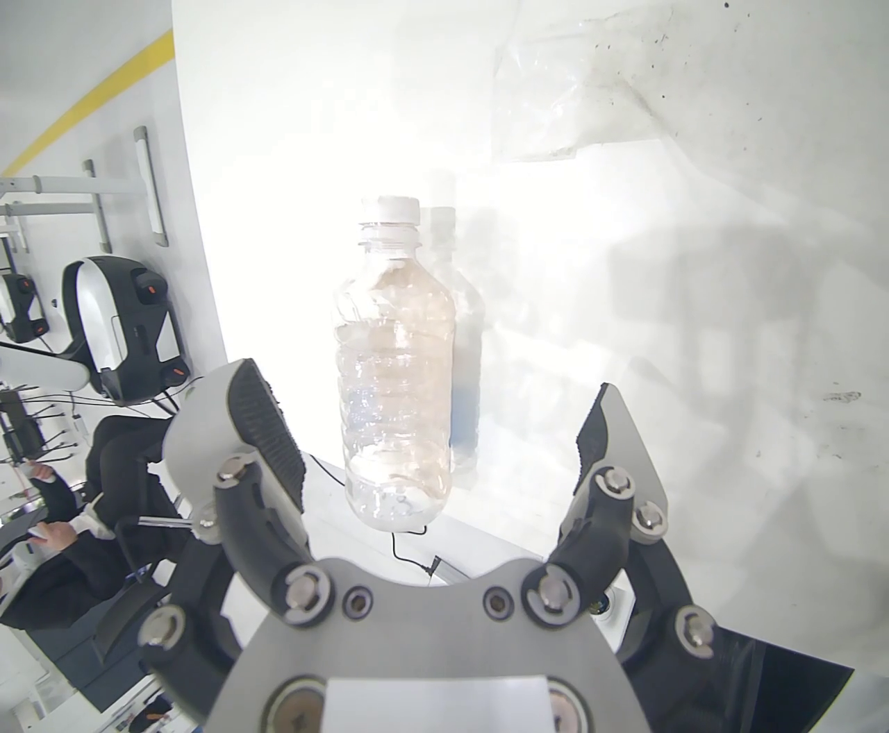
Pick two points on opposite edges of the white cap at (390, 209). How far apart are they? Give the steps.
Physical span ≈ 2.6 cm
Edges: (363, 209), (420, 211)
Apparent span = √((420 - 363)² + (211 - 209)²) = 57 px
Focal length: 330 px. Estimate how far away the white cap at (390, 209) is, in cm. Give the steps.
Depth = focal length · physical span / apparent span = 330 · 2.6 / 57 = 15.1 cm
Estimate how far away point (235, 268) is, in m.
0.28
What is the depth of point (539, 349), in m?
0.17
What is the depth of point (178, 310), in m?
1.53
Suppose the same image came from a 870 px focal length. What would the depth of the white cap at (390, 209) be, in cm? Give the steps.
Depth = focal length · physical span / apparent span = 870 · 2.6 / 57 = 39.7 cm
